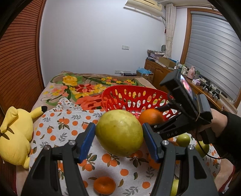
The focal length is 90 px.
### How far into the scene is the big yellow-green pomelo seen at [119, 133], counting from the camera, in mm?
Around 94 mm.

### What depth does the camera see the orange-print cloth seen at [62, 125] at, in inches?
It's roughly 10.4 in from the lens.

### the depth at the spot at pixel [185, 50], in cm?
The depth is 137.0 cm.

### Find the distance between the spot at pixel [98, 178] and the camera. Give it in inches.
Estimated at 5.5 in.

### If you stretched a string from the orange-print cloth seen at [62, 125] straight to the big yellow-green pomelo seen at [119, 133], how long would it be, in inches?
They're about 10.2 in apart.

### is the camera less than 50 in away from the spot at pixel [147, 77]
no

